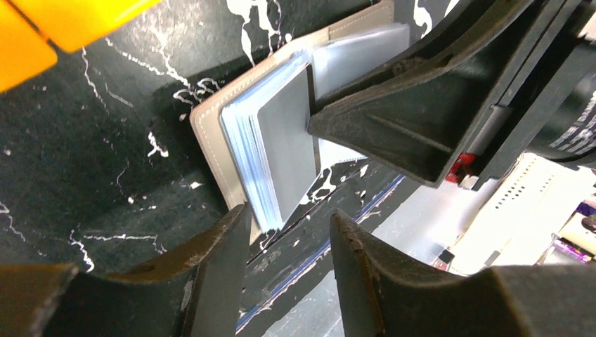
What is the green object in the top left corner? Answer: It's orange, not green.
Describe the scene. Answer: A black gripper is over a tan, flat object with grey panels and pale blue edges, lying on a black marble-patterned surface. Part of something orange shows in the top left corner. The right side is cluttered, with a white object and other items in the background.
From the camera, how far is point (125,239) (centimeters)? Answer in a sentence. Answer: The distance from the camera to point (125,239) comes out to 16.3 cm.
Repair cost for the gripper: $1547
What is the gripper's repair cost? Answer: The gripper's repair cost is $1547.
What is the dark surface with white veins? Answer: It is a black marble-patterned surface, like a tabletop.
